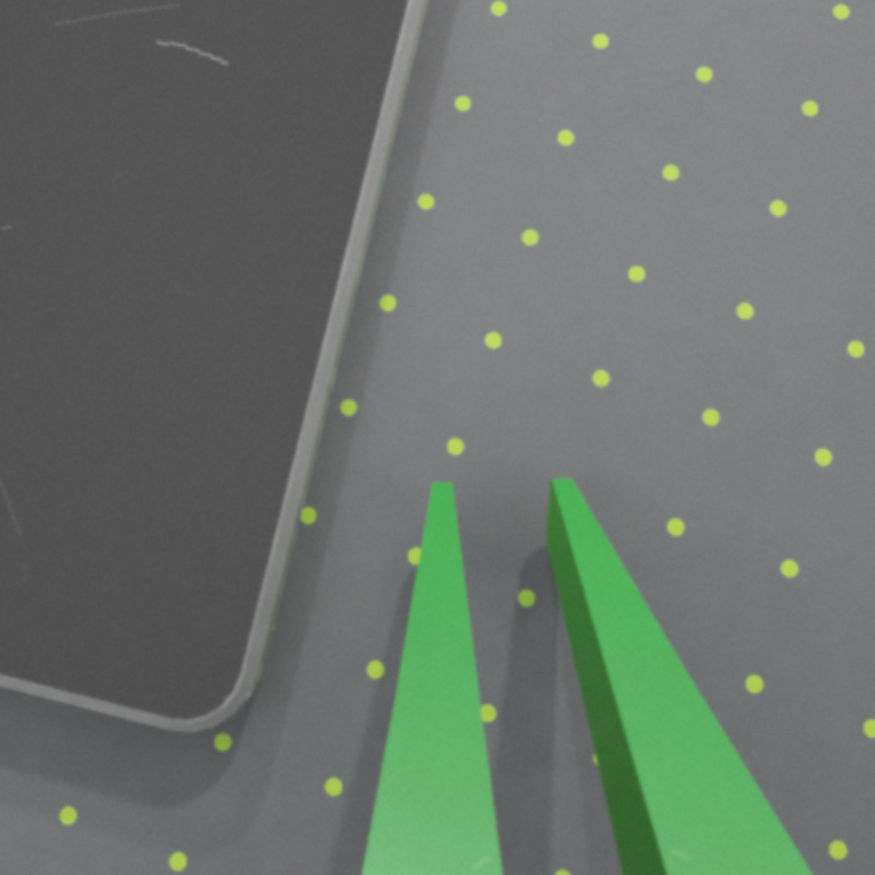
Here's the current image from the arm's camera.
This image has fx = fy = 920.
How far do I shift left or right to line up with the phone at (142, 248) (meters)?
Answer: 0.050 meters to the left.
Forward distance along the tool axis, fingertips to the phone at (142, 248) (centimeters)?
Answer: 2.3 centimeters from the fingertips.
